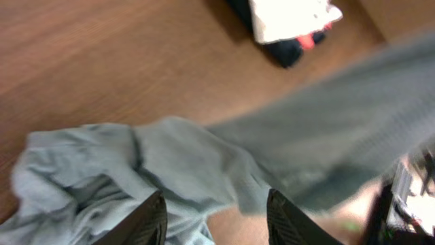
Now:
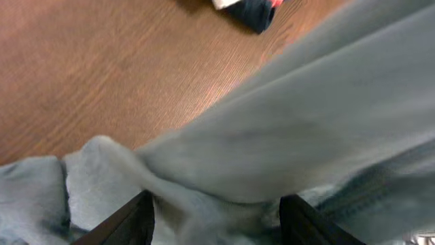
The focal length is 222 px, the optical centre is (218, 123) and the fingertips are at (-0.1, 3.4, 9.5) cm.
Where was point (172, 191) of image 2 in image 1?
[228, 144]
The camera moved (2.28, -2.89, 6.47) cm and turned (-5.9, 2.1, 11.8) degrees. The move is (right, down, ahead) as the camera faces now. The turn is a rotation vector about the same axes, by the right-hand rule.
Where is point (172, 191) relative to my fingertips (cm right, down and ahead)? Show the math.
Same point in image 1: (228, 144)
Lens distortion: small
Without the rotation = (228, 144) rotated by (5.9, -2.1, -11.8) degrees = (222, 120)
Shift in y = 120 − 191 = -71 px
Pixels from centre = 120 − 123 = -3 px
Depth = (focal length × move down − pixels from centre × move ahead) / shift = (222 × (-2.89) − (-3) × 6.47) / (-71) = (-641.58 − (-19.41)) / (-71) = -622.17 / (-71) = 8.8 cm
Right of the camera = (x − centre x) × depth / focal length = (172 − 218) × 8.8 / 222 = -1.8 cm
Down from the camera = (y − centre y) × depth / focal length = (191 − 123) × 8.8 / 222 = 2.7 cm
Offset = (right, down, depth) − fingertips = (-1.8, 2.7, 8.8) − (-0.1, 3.4, 9.5) = (-1.7, -0.7, -0.7) cm
Between the fingers? yes
